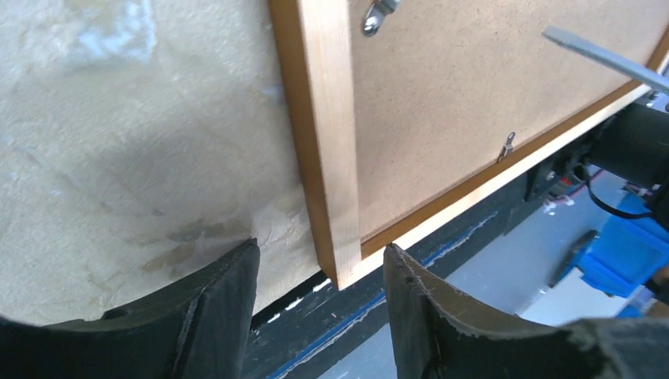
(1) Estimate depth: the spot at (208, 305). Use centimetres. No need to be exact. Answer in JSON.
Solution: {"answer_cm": 8}
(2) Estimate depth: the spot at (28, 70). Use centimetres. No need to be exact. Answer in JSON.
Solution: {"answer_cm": 8}
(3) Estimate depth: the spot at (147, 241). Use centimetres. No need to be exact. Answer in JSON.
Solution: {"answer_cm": 12}
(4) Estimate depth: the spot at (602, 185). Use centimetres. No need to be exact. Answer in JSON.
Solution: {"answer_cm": 49}
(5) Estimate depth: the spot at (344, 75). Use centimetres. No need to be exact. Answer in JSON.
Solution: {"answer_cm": 10}
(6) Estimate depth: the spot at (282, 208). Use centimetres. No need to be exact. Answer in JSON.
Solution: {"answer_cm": 15}
